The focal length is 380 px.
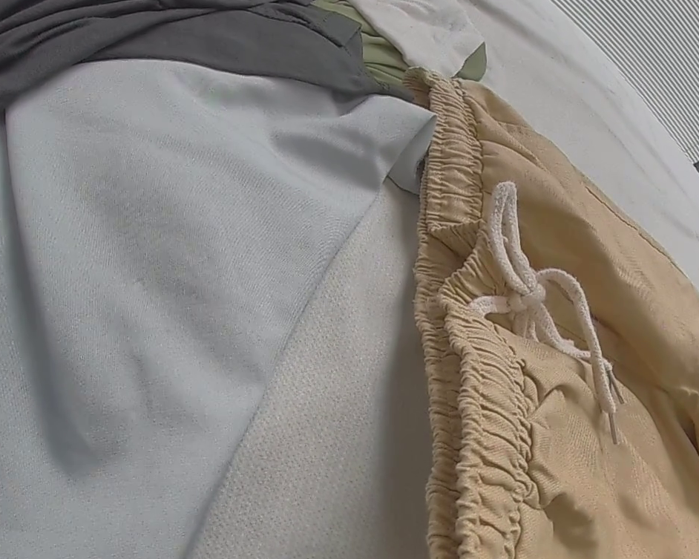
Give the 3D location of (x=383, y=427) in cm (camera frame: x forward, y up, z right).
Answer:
(14.2, -5.6, 1.2)

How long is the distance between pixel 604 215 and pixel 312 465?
0.289 meters

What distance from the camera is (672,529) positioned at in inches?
6.01

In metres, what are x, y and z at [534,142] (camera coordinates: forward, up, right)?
(0.242, 0.098, 0.118)

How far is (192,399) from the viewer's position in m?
0.115

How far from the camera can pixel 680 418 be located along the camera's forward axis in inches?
7.77

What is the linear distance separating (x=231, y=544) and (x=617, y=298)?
0.216 m

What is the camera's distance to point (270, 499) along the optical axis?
114mm

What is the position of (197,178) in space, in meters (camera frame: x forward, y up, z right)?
(0.137, 0.036, -0.053)

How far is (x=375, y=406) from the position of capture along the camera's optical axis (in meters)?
0.145

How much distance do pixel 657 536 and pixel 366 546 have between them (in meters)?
0.192

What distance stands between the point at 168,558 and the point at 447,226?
164 millimetres

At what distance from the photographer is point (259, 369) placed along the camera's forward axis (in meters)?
0.132

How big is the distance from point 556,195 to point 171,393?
0.629 feet

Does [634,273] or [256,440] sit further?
[634,273]

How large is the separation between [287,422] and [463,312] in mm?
74

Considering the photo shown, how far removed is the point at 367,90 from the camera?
0.194 m

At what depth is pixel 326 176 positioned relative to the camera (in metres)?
0.179

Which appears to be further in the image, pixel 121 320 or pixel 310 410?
pixel 310 410

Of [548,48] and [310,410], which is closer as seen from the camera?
[310,410]

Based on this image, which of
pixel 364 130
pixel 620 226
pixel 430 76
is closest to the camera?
pixel 364 130

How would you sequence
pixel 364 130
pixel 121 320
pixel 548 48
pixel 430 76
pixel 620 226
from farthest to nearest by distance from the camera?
pixel 548 48, pixel 620 226, pixel 430 76, pixel 364 130, pixel 121 320

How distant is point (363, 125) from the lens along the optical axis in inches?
7.13
